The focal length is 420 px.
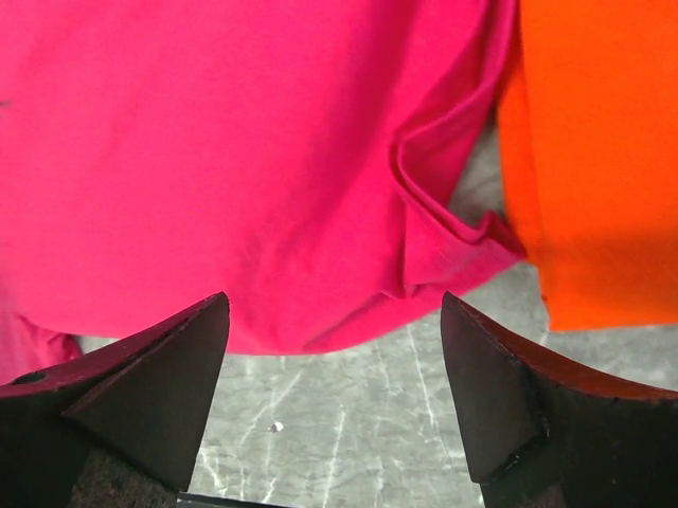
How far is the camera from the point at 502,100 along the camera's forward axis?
18.4 cm

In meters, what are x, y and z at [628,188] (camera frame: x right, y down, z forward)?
(0.109, -0.024, 0.159)

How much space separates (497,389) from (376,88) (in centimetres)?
17.0

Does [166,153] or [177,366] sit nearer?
[177,366]

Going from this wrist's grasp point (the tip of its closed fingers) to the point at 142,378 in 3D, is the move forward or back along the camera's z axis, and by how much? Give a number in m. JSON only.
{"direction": "back", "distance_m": 0.062}

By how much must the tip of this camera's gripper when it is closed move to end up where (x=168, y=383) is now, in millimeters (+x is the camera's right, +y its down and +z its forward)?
(-38, 13, -50)

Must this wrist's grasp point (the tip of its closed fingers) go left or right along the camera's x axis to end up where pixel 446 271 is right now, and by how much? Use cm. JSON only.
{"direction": "right", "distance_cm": 5.6}

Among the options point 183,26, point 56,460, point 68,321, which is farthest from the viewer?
point 68,321

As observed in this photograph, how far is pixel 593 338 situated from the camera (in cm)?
21.6

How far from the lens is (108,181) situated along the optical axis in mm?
299

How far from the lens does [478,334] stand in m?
0.10

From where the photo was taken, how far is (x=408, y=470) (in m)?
0.28

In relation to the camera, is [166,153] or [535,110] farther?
[166,153]

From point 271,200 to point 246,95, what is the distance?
6.3 cm

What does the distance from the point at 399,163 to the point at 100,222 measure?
238mm

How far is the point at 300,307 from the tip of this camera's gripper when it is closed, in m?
0.11

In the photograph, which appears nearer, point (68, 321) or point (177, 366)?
point (177, 366)

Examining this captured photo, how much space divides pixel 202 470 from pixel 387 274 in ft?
0.83

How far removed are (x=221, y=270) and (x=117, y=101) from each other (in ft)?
0.45

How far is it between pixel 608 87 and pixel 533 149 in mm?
34

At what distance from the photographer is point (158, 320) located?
1.031ft

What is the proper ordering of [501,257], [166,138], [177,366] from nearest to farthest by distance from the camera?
[177,366] < [501,257] < [166,138]

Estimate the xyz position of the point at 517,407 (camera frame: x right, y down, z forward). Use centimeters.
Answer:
(3.3, 3.0, 7.9)

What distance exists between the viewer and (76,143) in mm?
302

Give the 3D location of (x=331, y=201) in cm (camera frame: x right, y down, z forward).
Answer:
(-0.9, -2.9, 24.0)

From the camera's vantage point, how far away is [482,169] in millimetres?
214

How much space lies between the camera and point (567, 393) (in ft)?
0.21
